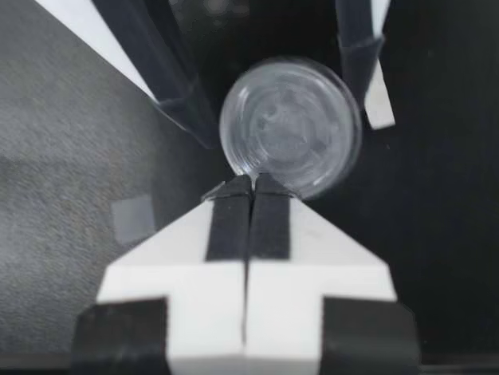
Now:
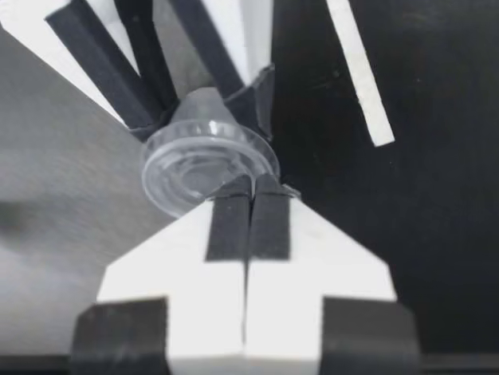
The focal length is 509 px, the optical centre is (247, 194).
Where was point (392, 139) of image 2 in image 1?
[392, 122]
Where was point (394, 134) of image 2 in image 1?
[394, 117]
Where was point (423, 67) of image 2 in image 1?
[433, 43]
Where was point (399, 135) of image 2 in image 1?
[400, 118]
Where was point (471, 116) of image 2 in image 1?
[482, 104]
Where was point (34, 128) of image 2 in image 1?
out of view
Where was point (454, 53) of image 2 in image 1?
[469, 29]
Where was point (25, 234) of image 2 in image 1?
out of view
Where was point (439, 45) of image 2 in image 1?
[453, 19]
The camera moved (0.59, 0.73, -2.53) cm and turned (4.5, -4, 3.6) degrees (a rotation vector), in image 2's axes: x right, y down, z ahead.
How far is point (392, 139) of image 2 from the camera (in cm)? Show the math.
Same point in image 1: (392, 122)
Lens distortion: small
Corrected for the turn = (392, 122) rotated by (-4.5, 4, -3.6) degrees = (426, 151)
Parallax in x = 426 − 392 = 34 px
Pixels from centre = 426 − 247 = 179 px
Depth = (focal length × move right − pixels from centre × move ahead) ÷ parallax = (509 × 0.59 − 179 × (-2.53)) ÷ 34 = (300.31 − (-452.87)) ÷ 34 = 753.18 ÷ 34 = 22.2 cm
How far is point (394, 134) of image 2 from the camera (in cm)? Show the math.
Same point in image 1: (394, 117)
Lens distortion: small
Corrected for the turn = (394, 117) rotated by (-4.5, 4, -3.6) degrees = (428, 146)
Parallax in x = 428 − 394 = 34 px
Pixels from centre = 428 − 247 = 181 px
Depth = (focal length × move right − pixels from centre × move ahead) ÷ parallax = (509 × 0.59 − 181 × (-2.53)) ÷ 34 = (300.31 − (-457.93)) ÷ 34 = 758.24 ÷ 34 = 22.3 cm
